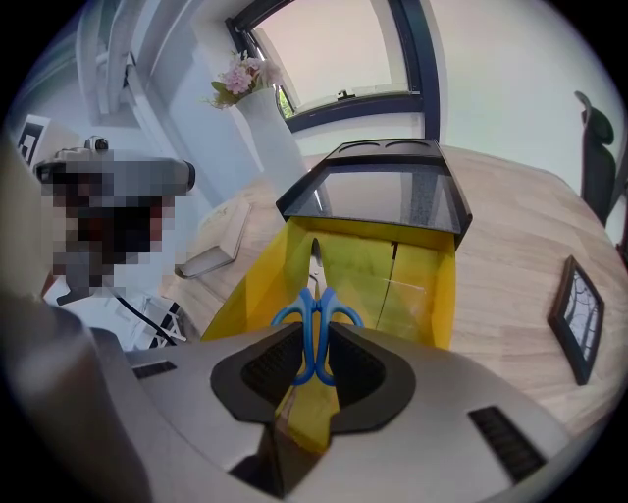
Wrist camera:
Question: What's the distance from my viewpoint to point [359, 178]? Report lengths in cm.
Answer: ~19.7 cm

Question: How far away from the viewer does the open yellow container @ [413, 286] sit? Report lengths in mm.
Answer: ~135 mm

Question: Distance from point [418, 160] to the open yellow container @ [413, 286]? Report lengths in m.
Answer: ~0.182 m

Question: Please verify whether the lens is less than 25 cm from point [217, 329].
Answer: yes

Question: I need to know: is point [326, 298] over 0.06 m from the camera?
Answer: yes

